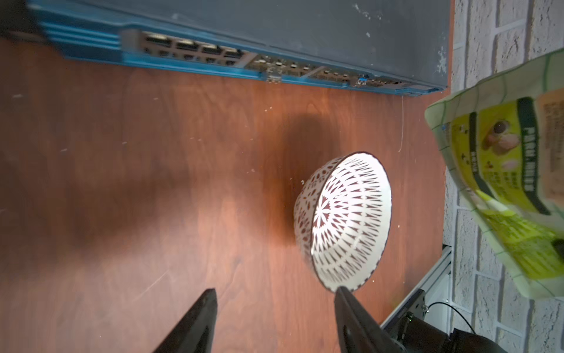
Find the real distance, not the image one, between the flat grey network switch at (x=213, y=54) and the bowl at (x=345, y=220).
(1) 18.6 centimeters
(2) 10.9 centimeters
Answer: 1
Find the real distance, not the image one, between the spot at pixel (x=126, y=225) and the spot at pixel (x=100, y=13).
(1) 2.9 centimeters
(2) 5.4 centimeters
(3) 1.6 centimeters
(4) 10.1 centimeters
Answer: 4
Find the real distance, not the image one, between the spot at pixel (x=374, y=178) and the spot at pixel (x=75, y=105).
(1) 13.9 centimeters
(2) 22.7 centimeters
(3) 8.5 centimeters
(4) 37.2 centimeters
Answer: 2
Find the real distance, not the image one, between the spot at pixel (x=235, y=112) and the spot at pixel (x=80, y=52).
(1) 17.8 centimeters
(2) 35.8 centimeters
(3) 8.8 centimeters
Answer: 3
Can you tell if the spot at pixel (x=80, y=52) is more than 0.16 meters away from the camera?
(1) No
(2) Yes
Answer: 1
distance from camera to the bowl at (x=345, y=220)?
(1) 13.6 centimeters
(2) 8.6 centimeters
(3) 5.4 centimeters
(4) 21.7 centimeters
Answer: 4
